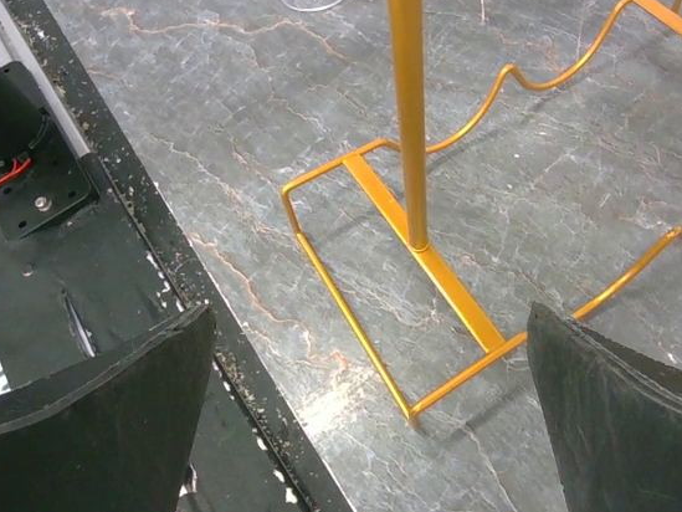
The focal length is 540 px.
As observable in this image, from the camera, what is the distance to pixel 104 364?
102 millimetres

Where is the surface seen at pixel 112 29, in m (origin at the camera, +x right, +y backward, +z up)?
(-0.216, -0.519, 0.215)

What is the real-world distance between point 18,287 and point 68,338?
0.210ft

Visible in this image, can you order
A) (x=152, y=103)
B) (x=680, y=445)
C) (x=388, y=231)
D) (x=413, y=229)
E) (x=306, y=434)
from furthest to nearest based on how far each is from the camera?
(x=152, y=103) > (x=388, y=231) > (x=306, y=434) > (x=413, y=229) > (x=680, y=445)

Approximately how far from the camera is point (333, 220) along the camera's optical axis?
36.8cm

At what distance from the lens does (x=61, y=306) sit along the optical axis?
371mm

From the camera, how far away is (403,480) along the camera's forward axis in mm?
282

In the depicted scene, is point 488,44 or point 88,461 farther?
point 488,44

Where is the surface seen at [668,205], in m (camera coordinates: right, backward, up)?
(0.209, -0.327, 0.032)

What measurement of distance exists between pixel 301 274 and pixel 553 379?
0.792ft

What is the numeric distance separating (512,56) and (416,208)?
229 mm

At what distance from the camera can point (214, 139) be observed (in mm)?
425

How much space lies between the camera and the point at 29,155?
435mm

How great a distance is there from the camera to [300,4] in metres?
0.49

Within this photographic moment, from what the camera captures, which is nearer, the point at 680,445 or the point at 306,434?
the point at 680,445

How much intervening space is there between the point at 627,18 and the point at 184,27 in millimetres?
382

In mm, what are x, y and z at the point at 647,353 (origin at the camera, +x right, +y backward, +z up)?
(171, -287, -54)

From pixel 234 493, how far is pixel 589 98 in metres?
0.35

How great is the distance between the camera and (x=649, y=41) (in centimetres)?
39.2

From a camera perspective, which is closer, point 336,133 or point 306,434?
point 306,434

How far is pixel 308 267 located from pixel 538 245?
0.485ft

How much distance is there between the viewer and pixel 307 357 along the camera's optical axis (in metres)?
0.33

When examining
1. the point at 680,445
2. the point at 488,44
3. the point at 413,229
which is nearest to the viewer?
the point at 680,445
